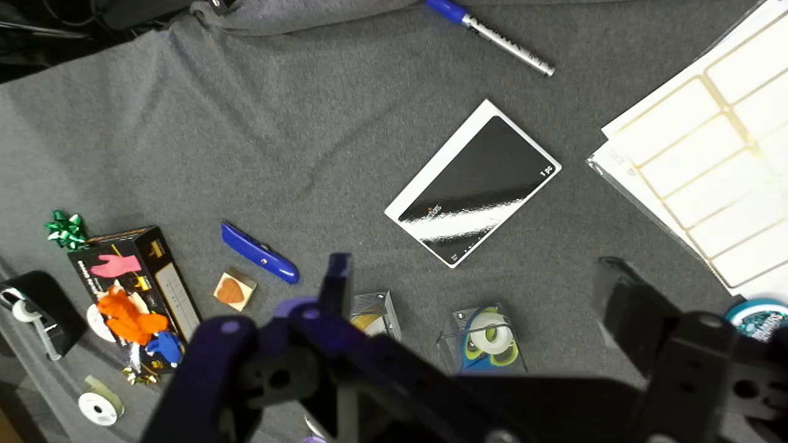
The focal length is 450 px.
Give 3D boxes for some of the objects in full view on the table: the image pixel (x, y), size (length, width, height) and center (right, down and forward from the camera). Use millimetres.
1. ribbon spool: [503, 337], [53, 42, 58], [136, 144, 625] mm

